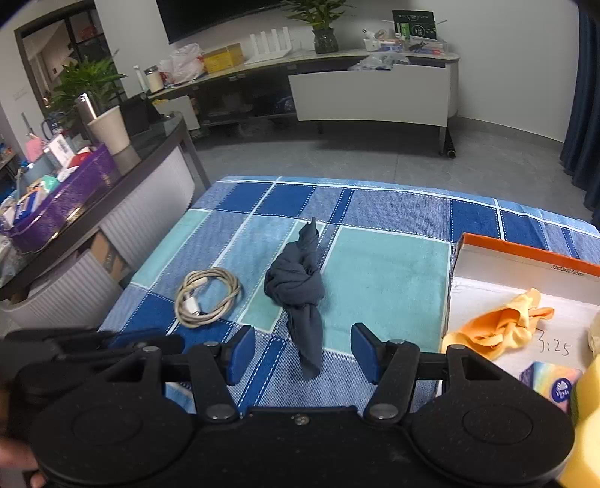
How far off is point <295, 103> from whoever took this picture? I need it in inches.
39.4 inches.
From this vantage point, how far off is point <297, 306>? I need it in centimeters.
21.3 centimeters.
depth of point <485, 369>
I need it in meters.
0.069 meters.
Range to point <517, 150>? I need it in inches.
40.6 inches.
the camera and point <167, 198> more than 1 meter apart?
Nope.
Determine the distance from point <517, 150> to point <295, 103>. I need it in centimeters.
113.8 centimeters.
